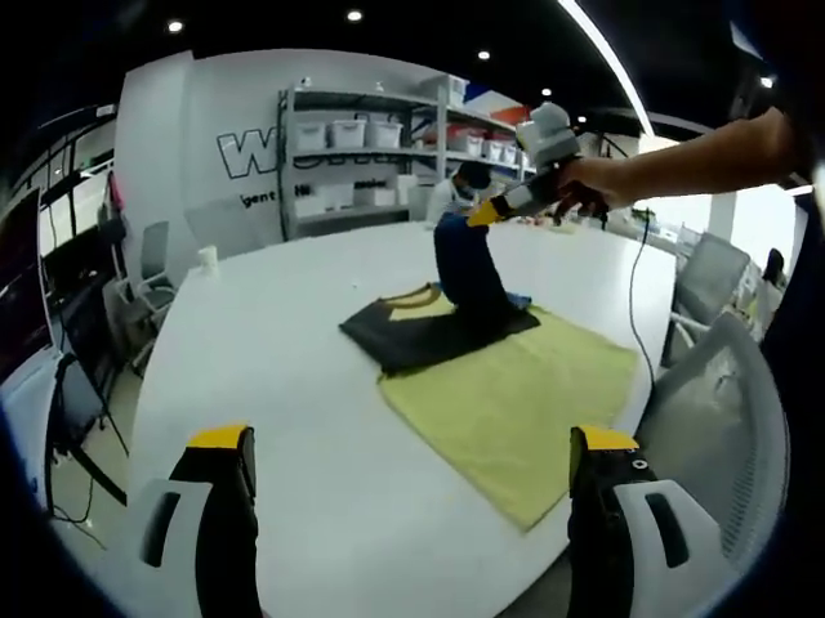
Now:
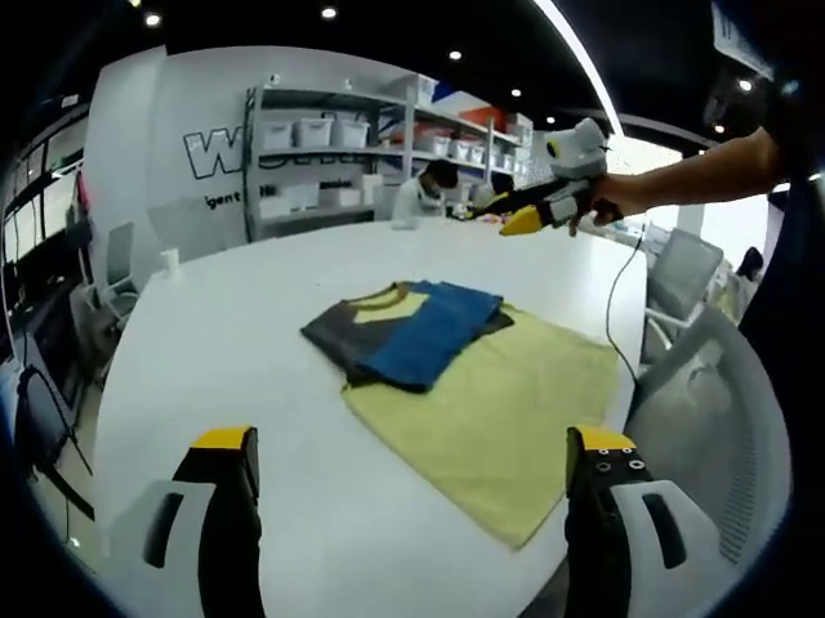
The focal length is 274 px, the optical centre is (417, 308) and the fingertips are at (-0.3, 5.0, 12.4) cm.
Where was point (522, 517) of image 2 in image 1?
[532, 502]
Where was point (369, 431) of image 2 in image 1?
[400, 420]
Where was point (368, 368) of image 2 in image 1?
[402, 361]
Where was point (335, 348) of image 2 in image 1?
[372, 342]
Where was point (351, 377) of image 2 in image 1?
[386, 369]
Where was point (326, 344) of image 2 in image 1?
[363, 339]
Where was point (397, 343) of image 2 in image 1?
[429, 339]
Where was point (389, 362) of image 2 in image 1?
[422, 356]
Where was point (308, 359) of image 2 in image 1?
[345, 353]
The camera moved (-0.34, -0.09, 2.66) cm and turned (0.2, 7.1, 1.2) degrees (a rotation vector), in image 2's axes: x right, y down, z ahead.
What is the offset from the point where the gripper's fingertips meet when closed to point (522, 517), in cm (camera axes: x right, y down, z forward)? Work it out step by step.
Match in image 1: (532, 502)
Lens distortion: too large to triangulate
Depth ~ 16.3 cm
Right of the camera ~ 8.6 cm
Down from the camera ~ 17.1 cm
From the fingertips = (right, down, depth) - fingertips = (8.6, 17.1, 16.3) - (-0.3, 5.0, 12.4) = (8.9, 12.1, 3.9) cm
Between the fingers? no
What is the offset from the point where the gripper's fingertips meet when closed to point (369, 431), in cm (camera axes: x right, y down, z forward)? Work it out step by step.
Match in image 1: (400, 420)
Lens distortion: small
With the camera's turn undone = (400, 420) rotated by (-0.2, -7.1, -1.2) degrees = (368, 424)
Disparity in y = 424 - 431 = -7 px, too small to triangulate
Depth ~ 24.7 cm
Right of the camera ~ -4.8 cm
Down from the camera ~ 12.2 cm
From the fingertips = (right, down, depth) - fingertips = (-4.8, 12.2, 24.7) - (-0.3, 5.0, 12.4) = (-4.5, 7.2, 12.3) cm
Between the fingers? no
